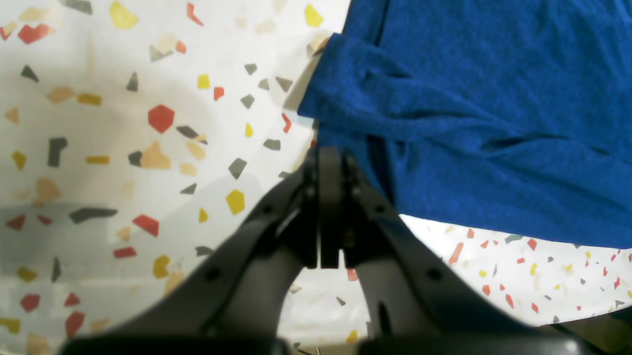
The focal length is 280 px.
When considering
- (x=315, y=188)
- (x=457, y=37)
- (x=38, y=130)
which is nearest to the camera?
(x=315, y=188)

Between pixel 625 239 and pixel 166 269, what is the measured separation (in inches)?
17.38

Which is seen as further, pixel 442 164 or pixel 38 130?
pixel 442 164

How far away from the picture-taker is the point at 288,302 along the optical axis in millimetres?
186

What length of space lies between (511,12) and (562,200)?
17.5 cm

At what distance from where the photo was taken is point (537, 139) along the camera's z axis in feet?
0.757

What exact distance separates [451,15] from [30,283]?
29.9 centimetres

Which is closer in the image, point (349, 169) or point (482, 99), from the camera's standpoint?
point (349, 169)

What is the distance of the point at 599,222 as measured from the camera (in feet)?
0.891

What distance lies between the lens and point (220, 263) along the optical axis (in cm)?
6.8

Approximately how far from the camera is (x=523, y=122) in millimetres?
232

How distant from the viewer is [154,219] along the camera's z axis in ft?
0.527

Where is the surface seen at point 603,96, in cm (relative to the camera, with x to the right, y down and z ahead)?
(27.4, -7.7, 25.5)

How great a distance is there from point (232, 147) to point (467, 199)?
18.1 centimetres

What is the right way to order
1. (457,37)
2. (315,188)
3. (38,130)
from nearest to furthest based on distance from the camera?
(315,188) → (38,130) → (457,37)

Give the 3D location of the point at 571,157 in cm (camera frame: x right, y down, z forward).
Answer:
(23.0, -1.8, 24.3)

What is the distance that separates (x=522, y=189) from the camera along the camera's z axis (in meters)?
0.237

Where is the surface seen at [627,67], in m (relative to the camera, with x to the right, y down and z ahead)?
(0.303, -0.108, 0.258)

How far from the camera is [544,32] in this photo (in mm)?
226

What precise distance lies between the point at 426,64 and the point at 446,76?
2.0 centimetres

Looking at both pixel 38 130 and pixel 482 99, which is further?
pixel 482 99

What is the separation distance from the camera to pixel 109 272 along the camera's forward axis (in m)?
0.155

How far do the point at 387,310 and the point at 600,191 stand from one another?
316 millimetres
